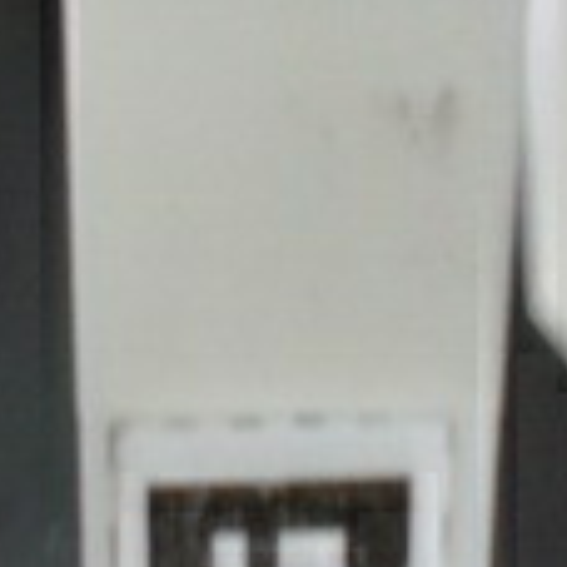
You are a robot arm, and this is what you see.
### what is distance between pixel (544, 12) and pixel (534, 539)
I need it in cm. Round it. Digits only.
6

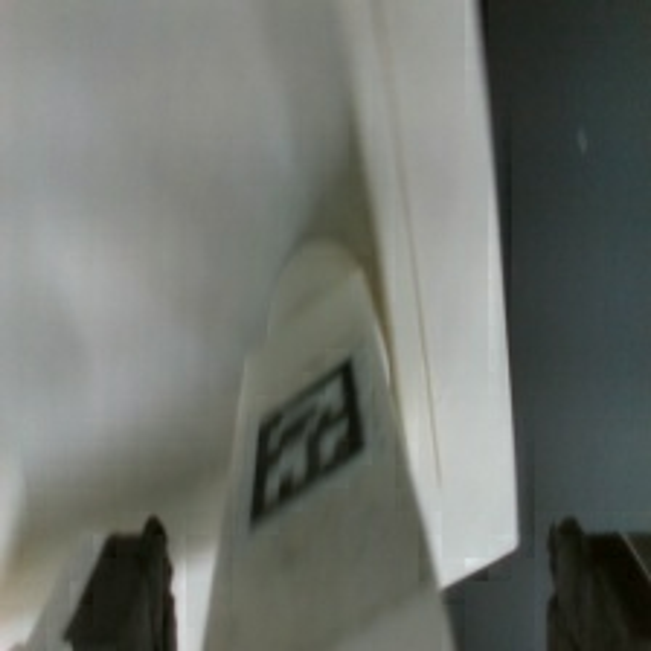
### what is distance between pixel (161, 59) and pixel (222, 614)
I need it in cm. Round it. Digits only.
9

